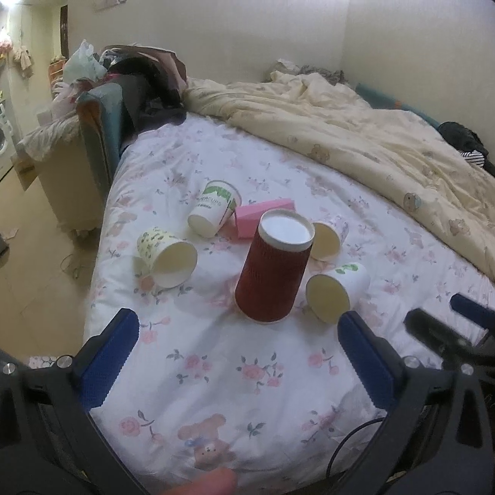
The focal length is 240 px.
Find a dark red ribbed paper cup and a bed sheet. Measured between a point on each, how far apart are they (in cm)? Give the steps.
Dark red ribbed paper cup: pixel (279, 253), depth ~ 22.6 cm
Bed sheet: pixel (211, 387), depth ~ 22.2 cm
Difference in the image plane ~ 16.3 cm
Depth difference = 22.6 - 22.2 = 0.4 cm
Straight-line distance = sqrt(difference in the image plane**2 + depth difference**2) = sqrt(16.3**2 + 0.4**2) = 16.3 cm
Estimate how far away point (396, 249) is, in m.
0.40
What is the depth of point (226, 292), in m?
0.32
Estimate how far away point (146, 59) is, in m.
0.82
